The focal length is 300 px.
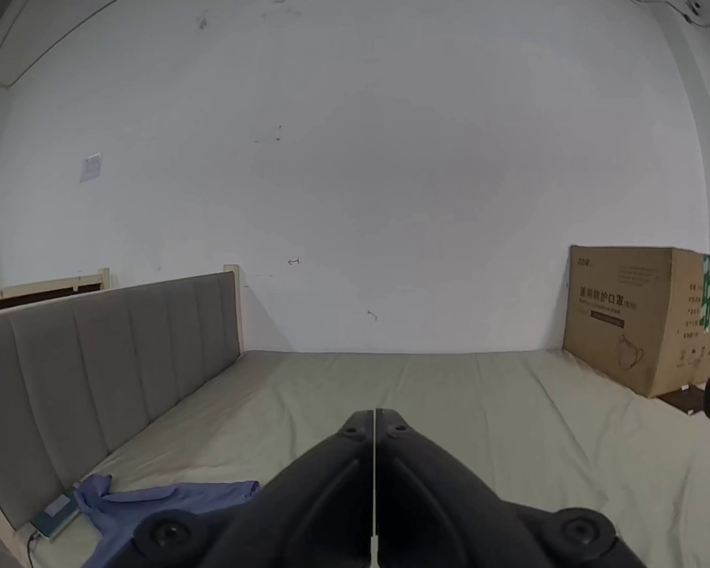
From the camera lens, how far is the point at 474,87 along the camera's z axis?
1.088m

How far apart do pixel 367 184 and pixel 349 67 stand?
1.947ft

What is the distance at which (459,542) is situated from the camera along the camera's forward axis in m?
0.044

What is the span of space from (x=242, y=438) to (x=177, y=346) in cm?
36.3

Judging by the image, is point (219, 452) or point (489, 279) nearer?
point (219, 452)

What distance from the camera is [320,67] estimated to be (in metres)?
1.144

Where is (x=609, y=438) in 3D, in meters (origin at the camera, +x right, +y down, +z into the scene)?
(0.607, 0.373, 0.470)

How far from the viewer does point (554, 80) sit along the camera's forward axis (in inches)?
40.42

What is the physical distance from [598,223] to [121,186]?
2486 mm

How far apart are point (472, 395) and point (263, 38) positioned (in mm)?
1847

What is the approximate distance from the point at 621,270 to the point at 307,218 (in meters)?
1.272

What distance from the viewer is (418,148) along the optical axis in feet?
3.767

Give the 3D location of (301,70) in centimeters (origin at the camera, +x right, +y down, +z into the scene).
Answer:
(-26.3, -100.5, 115.3)

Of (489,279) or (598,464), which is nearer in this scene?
(598,464)

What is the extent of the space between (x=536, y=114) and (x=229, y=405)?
168.7 cm

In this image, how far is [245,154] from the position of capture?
1.212m

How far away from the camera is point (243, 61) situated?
117.1 centimetres

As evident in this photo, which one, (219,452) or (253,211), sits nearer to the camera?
(219,452)

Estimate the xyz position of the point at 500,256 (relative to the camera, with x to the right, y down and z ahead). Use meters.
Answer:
(0.622, -0.119, 1.169)

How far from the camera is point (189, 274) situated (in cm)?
128.0

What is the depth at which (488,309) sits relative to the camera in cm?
119.5
